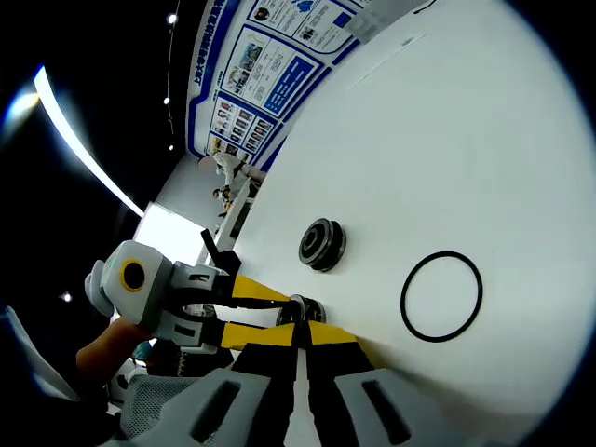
Query: Compute the depth of the surface at (265, 338) in camera coordinates.
(A) 1.5 in (B) 3.2 in (C) 6.7 in
Result: (B) 3.2 in
Query: The surface at (329, 304): less than 2.5 in from camera?
(A) No (B) Yes
Result: (A) No
Query: Estimate how far from the lens the surface at (399, 248) is.
(A) 8.9 in (B) 6.1 in (C) 4.2 in
Result: (C) 4.2 in
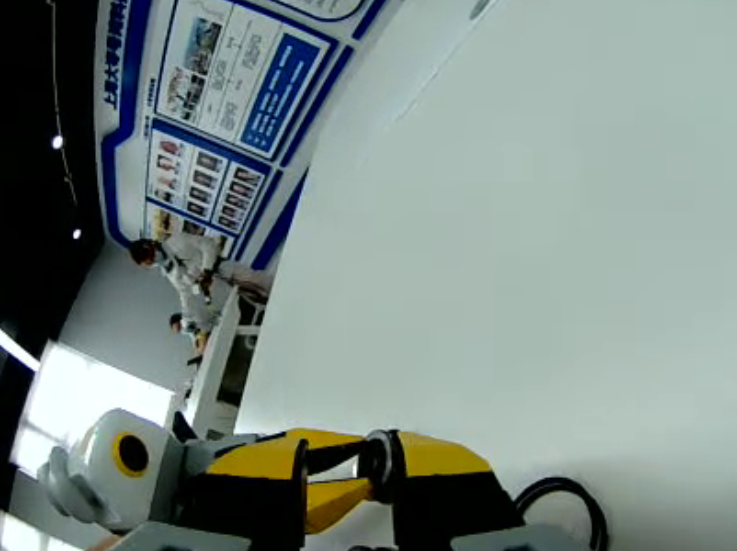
Query: Compute the depth of the surface at (315, 120) in camera coordinates.
(A) 49.3 in (B) 97.8 in (C) 24.8 in
Result: (B) 97.8 in
Query: The surface at (500, 327): less than 10 in from camera?
(A) No (B) Yes
Result: (B) Yes
Query: Estimate how far from the lens the surface at (52, 406) is.
(A) 60.9 in (B) 32.5 in (C) 114.4 in
Result: (C) 114.4 in
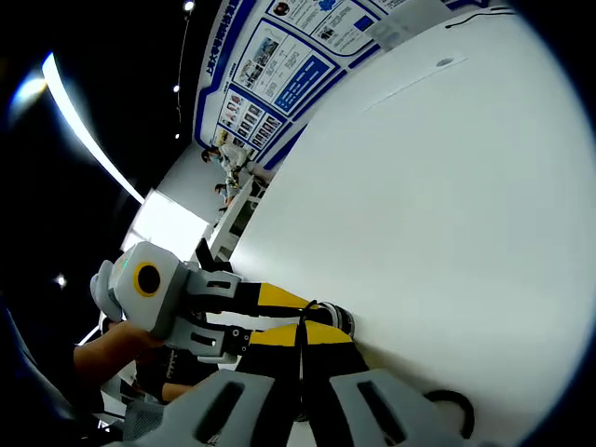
Query: Compute the depth of the surface at (209, 223) in camera coordinates.
(A) 151.5 in (B) 258.1 in (C) 439.5 in (D) 89.0 in
Result: (A) 151.5 in
Query: The surface at (447, 294): less than 1.6 in from camera?
(A) No (B) Yes
Result: (A) No
Query: Estimate how far from the lens the surface at (355, 141) is.
(A) 8.5 in (B) 12.0 in
Result: (B) 12.0 in
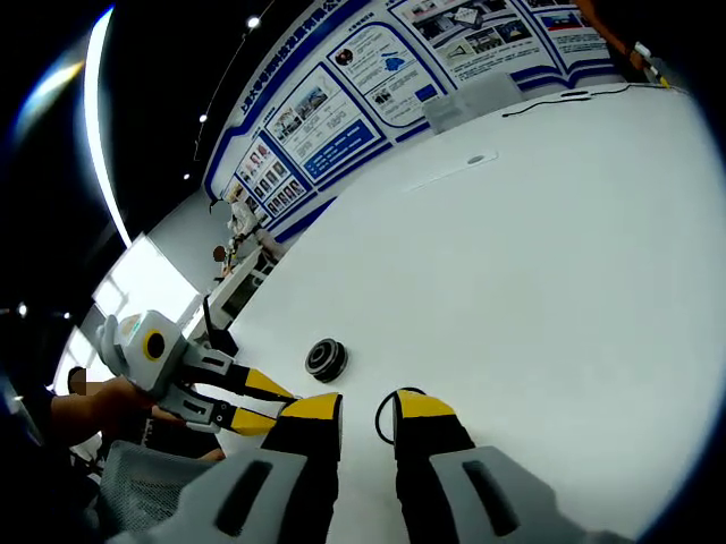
Query: Compute the depth of the surface at (326, 316) in camera coordinates.
(A) 7.2 in (B) 4.2 in (C) 12.3 in
Result: (C) 12.3 in
Query: The surface at (295, 236): less than 100 in from camera?
(A) Yes (B) No
Result: (B) No
Query: Estimate how far from the lens the surface at (340, 358) is.
(A) 12.2 in (B) 8.5 in
Result: (B) 8.5 in
